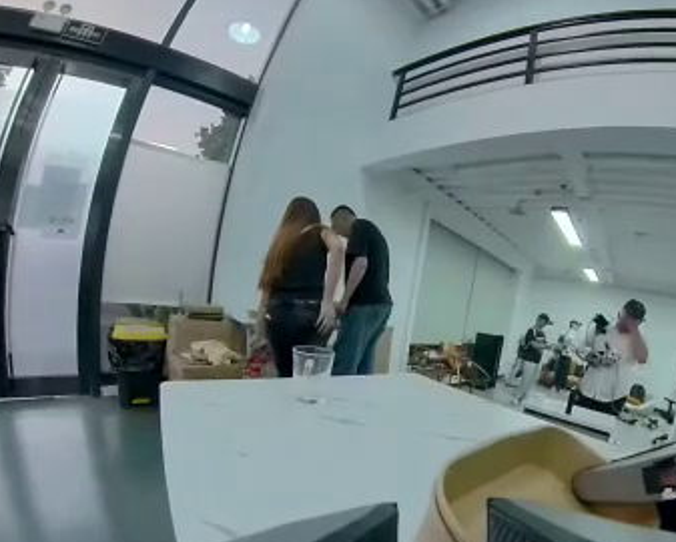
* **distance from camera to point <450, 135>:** 259.7 centimetres
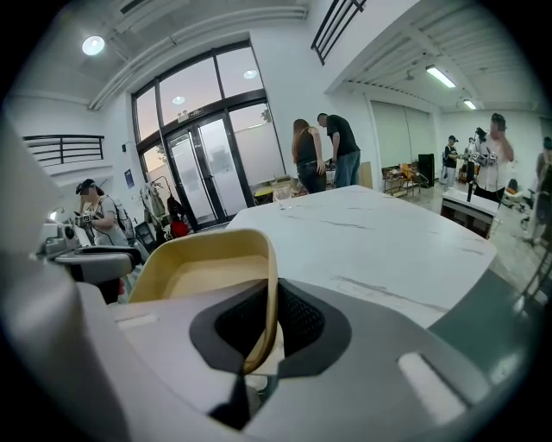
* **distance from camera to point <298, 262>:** 26.5 centimetres
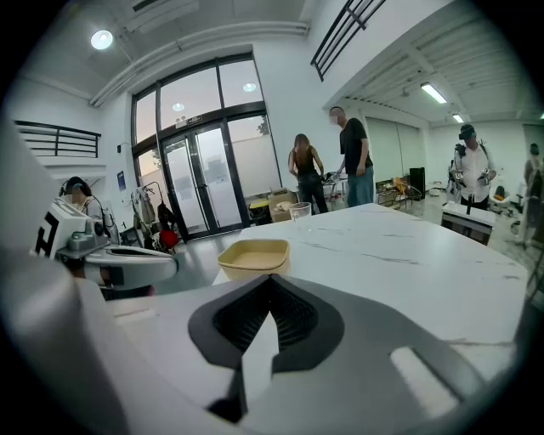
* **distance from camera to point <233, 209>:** 296.0 centimetres
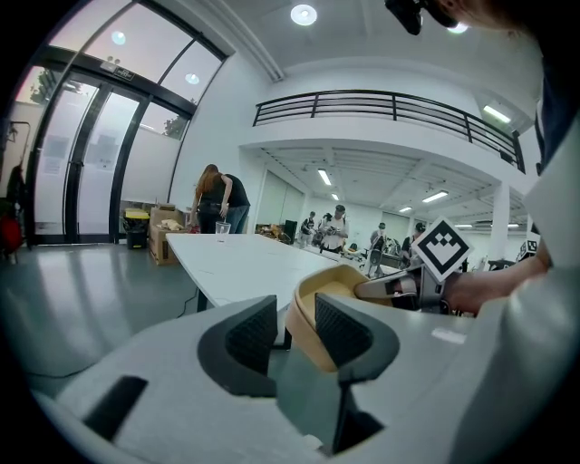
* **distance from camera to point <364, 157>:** 273.1 centimetres
